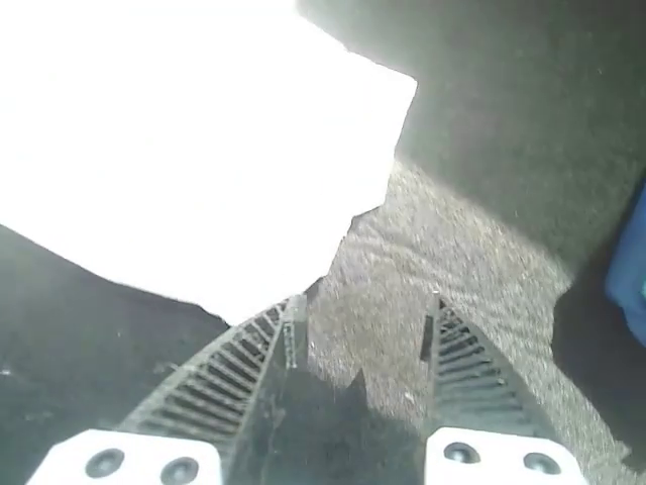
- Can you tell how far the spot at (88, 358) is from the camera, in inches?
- Roughly 7.7 inches.
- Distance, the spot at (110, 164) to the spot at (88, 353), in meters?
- Straight line: 0.081 meters.
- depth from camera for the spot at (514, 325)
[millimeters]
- Approximately 211 millimeters.
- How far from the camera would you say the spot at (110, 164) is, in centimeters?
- 19.3 centimeters.
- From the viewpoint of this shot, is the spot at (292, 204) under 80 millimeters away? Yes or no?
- no
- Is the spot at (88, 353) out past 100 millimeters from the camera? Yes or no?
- yes
